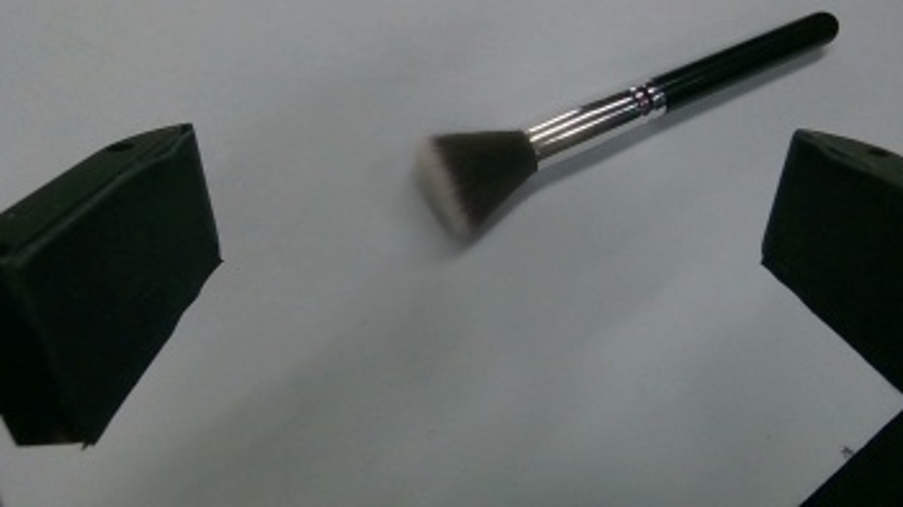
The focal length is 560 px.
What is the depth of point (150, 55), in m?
0.181
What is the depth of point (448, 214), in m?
0.149
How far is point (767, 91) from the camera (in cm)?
18.4
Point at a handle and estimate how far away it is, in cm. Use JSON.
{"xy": [698, 78], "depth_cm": 17.3}
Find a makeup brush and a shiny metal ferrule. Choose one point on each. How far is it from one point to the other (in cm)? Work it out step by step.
Makeup brush: pixel (479, 165), depth ≈ 15.2 cm
Shiny metal ferrule: pixel (580, 127), depth ≈ 16.6 cm
Gap across the image ≈ 3.3 cm
Depth gap = 16.6 − 15.2 = 1.4 cm
Distance = √(gap across the image² + depth gap²) = √(3.3² + 1.4²) = 3.6 cm
